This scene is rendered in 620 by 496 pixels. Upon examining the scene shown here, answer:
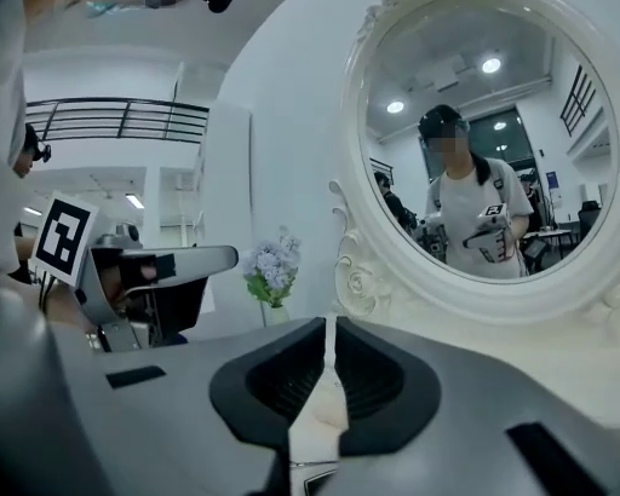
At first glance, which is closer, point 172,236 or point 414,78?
point 414,78

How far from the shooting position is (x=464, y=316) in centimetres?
20.4

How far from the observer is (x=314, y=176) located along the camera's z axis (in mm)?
497

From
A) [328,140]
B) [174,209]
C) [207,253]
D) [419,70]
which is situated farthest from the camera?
[174,209]

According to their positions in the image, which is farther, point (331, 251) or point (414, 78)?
point (331, 251)

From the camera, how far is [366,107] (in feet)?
1.105

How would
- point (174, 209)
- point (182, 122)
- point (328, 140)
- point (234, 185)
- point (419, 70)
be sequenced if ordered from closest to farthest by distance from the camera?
1. point (419, 70)
2. point (328, 140)
3. point (234, 185)
4. point (182, 122)
5. point (174, 209)

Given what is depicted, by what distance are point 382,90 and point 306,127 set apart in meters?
0.268

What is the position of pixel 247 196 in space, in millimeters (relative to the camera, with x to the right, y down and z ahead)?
(-344, -274, 962)

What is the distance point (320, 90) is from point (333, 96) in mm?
82

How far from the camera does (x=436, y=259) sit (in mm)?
270

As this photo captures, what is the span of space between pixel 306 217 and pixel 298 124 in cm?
32.7

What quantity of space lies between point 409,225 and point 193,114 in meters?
4.402

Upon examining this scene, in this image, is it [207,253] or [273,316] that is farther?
[273,316]

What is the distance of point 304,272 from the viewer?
598 mm

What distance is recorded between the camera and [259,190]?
2.846 feet

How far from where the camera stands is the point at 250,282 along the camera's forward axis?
45.6 cm

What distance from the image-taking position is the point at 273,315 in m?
0.459

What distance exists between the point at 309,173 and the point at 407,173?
0.982ft

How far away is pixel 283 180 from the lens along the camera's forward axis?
0.653m

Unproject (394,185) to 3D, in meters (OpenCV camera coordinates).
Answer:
(0.165, -0.123, 0.324)

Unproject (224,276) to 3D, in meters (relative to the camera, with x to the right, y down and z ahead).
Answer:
(-0.426, 0.145, 0.892)

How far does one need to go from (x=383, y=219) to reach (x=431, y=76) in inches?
12.16
